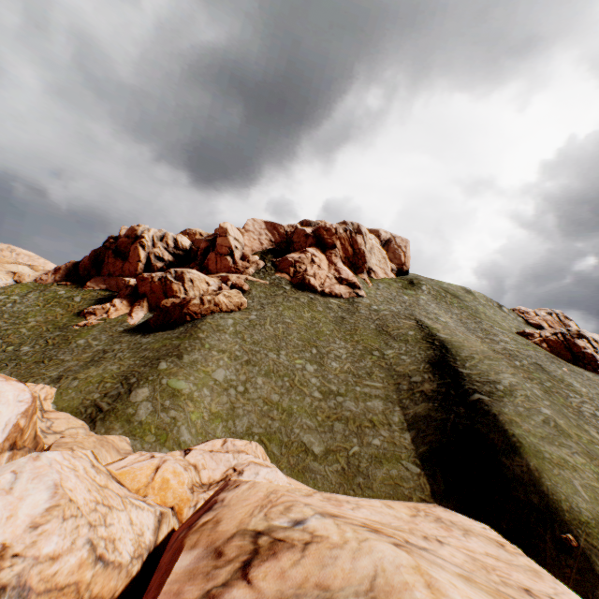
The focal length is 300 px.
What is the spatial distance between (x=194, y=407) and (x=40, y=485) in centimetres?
1636

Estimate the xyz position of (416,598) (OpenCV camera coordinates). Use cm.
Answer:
(154, 396, 397)

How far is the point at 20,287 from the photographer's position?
144 feet

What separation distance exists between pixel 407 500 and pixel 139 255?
48.8 metres

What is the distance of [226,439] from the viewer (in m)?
19.4

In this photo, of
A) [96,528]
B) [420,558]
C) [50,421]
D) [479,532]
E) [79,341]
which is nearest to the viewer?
[420,558]

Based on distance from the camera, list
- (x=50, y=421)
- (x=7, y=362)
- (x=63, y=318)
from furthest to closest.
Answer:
1. (x=63, y=318)
2. (x=7, y=362)
3. (x=50, y=421)

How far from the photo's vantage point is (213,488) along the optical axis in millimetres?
12492

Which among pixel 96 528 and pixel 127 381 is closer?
pixel 96 528

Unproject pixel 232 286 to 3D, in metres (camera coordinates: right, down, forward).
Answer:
(-9.66, -1.82, 43.22)

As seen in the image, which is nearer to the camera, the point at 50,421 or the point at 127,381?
the point at 50,421

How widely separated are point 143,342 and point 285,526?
28.4 meters

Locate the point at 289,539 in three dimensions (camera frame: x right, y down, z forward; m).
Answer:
(-0.19, 4.63, 5.78)

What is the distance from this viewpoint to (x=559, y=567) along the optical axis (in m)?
12.2

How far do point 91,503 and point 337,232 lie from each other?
53.9 meters

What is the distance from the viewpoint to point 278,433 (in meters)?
22.1

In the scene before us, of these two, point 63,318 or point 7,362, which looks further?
point 63,318

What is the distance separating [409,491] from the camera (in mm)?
17844

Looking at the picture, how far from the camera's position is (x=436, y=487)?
17.6 meters

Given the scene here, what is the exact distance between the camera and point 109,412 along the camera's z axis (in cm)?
2006

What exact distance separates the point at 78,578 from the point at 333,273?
156 feet

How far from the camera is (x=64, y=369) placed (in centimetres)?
2567

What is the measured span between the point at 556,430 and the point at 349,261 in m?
41.4
